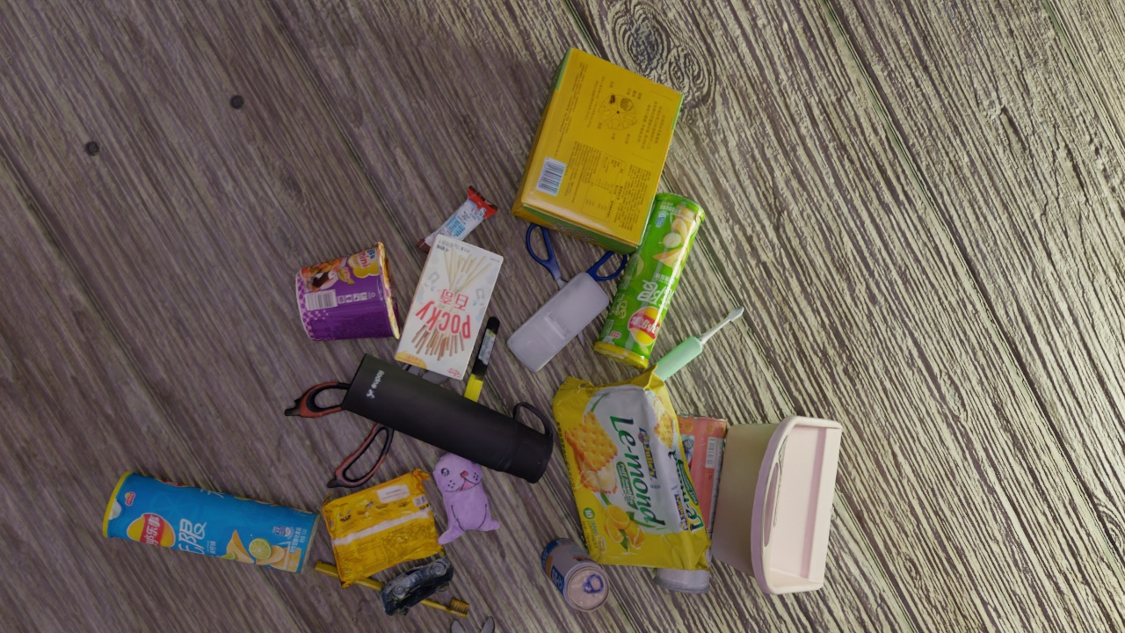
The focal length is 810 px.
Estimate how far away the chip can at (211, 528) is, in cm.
88.4
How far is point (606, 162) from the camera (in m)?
0.96
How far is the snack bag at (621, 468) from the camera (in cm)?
95.9
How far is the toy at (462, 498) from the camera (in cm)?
95.9
